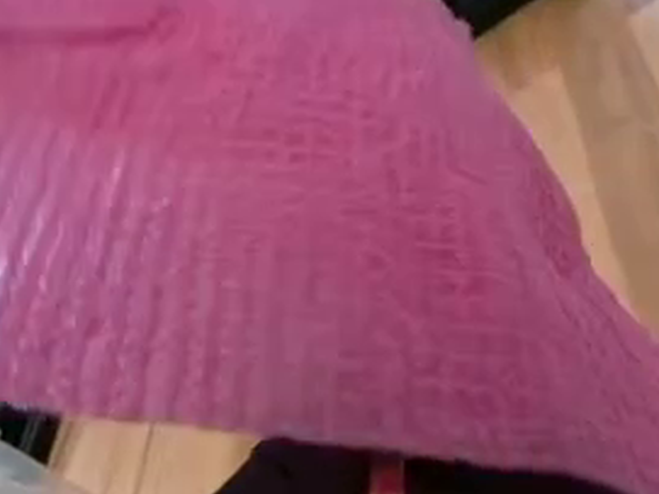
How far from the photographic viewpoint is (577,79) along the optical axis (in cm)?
47.0

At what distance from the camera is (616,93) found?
17.30 inches

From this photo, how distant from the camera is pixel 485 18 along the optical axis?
1.856 feet

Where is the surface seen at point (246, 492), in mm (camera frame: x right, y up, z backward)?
(-7, -21, -67)

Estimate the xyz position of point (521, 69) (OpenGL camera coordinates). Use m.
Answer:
(0.124, 0.115, -0.517)

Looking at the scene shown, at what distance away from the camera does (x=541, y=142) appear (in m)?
0.462

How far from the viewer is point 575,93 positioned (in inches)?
18.29

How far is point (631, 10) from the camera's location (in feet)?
1.550

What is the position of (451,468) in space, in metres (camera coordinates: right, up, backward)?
(0.012, -0.023, -0.080)

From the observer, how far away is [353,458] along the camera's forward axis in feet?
0.253

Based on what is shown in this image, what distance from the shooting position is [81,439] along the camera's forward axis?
65.8 cm

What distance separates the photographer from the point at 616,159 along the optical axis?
0.411 meters
